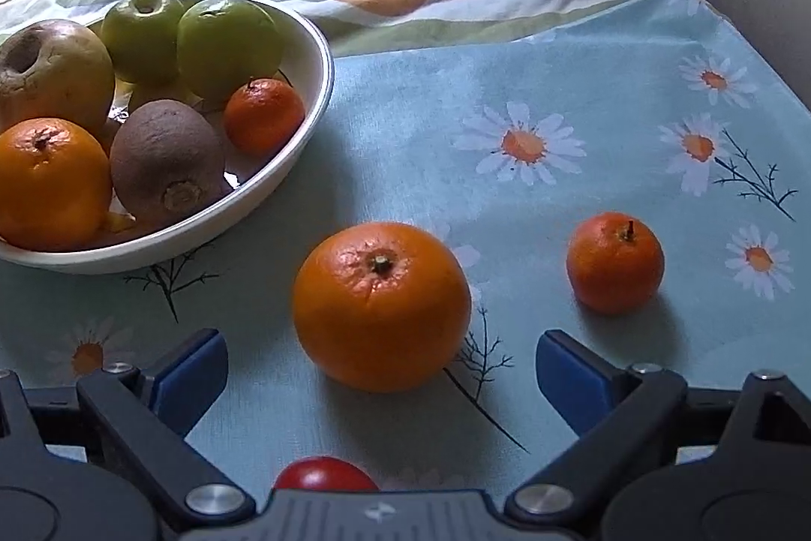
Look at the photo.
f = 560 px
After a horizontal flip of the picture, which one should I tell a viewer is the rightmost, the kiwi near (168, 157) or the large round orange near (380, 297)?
the kiwi

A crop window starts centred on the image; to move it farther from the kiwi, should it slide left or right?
right

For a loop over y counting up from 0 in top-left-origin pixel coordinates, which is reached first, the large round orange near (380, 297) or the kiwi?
the kiwi

